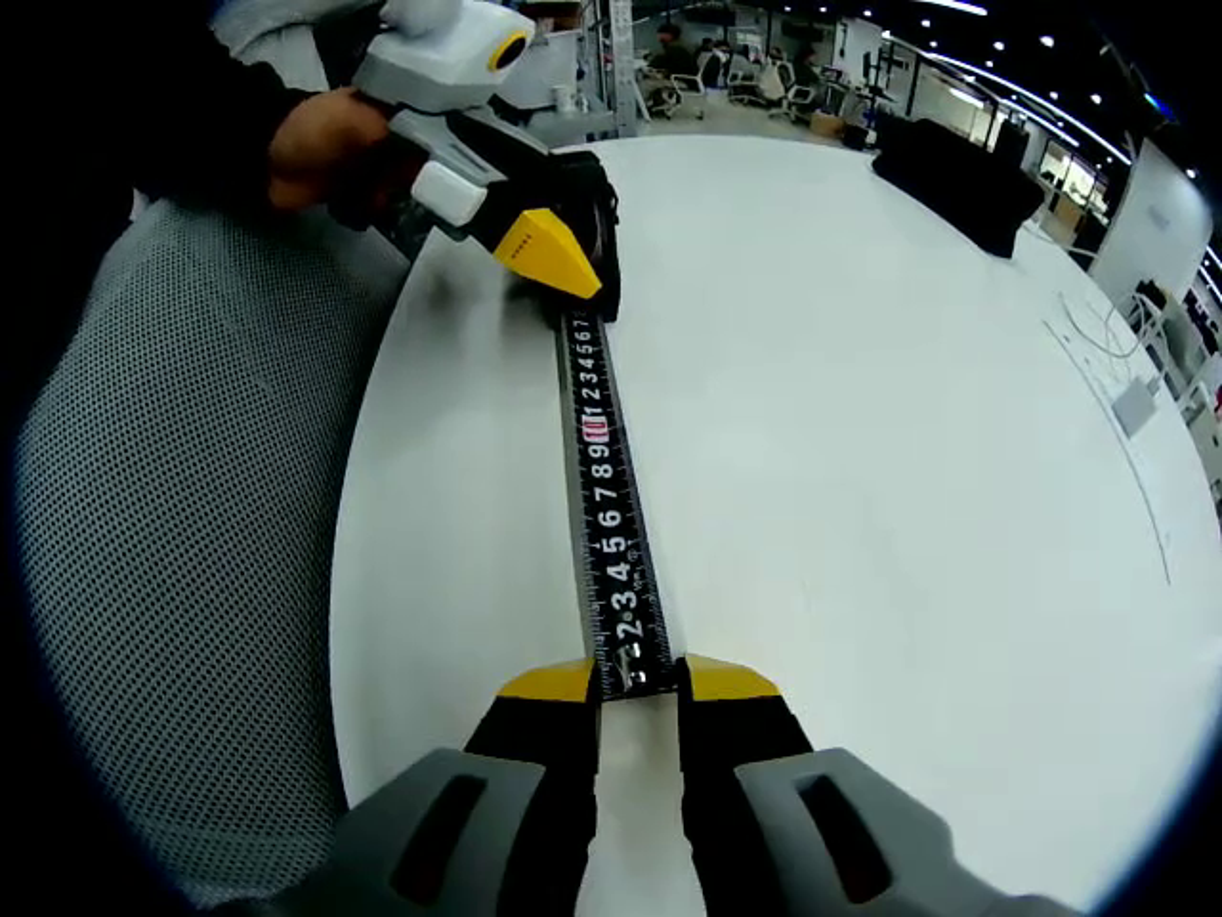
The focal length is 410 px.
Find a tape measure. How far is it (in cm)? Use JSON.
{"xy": [617, 583], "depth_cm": 12.7}
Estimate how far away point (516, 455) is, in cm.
17.0
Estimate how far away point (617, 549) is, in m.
0.134
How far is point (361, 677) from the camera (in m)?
0.123
